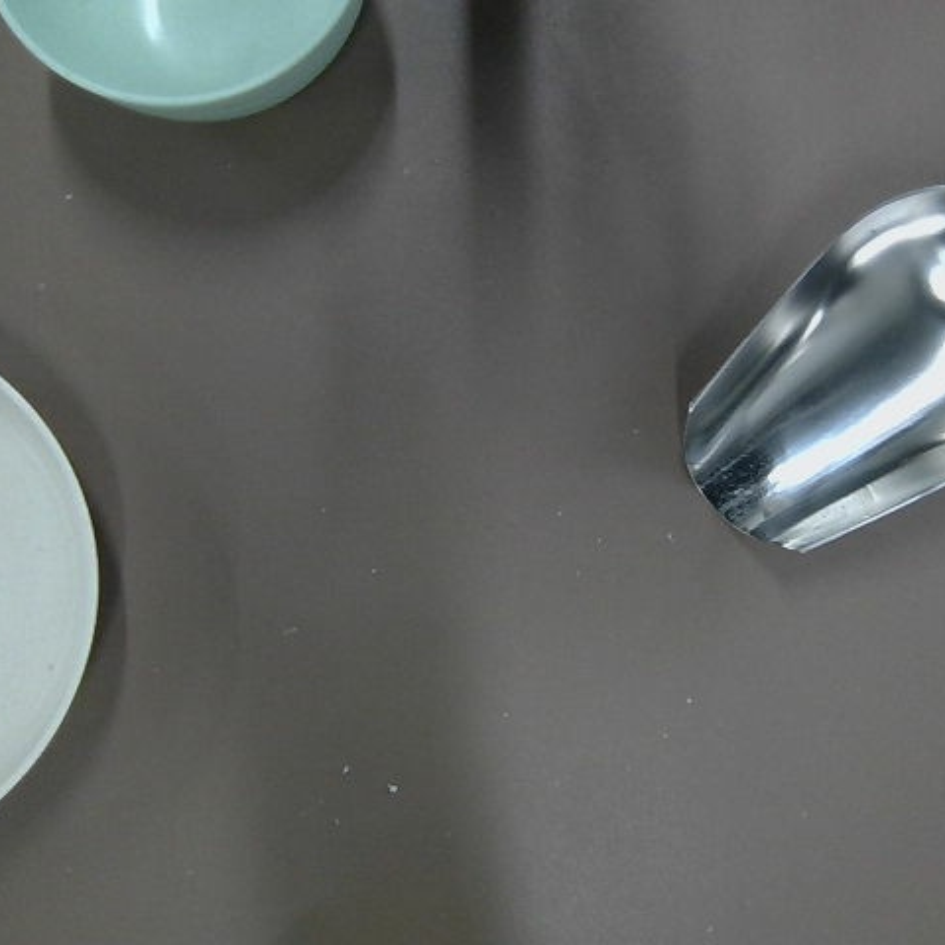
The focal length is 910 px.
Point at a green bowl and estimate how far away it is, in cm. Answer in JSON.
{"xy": [182, 48], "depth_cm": 35.5}
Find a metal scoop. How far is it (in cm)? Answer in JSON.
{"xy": [890, 365], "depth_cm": 33.2}
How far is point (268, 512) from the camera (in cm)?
35.3
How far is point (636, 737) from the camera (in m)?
0.350
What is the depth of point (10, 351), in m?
0.356
